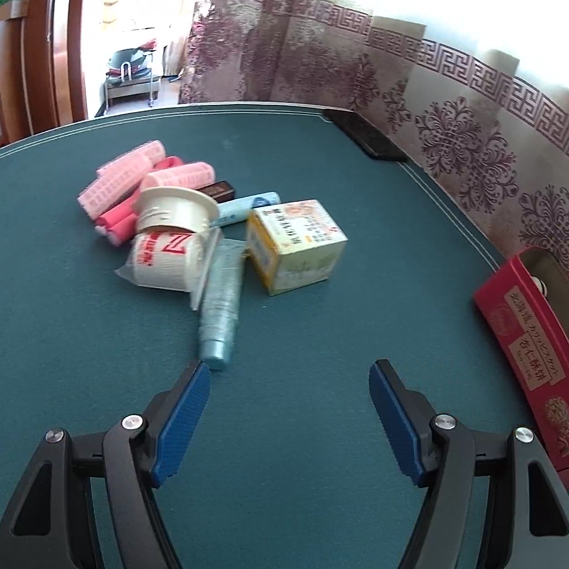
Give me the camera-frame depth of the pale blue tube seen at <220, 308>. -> Approximately 176 mm.
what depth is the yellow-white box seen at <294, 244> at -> Approximately 179 mm.
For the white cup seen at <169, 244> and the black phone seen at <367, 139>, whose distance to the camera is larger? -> The black phone.
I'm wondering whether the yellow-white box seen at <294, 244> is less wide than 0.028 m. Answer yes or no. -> No.
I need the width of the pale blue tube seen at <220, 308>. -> Approximately 25 mm.
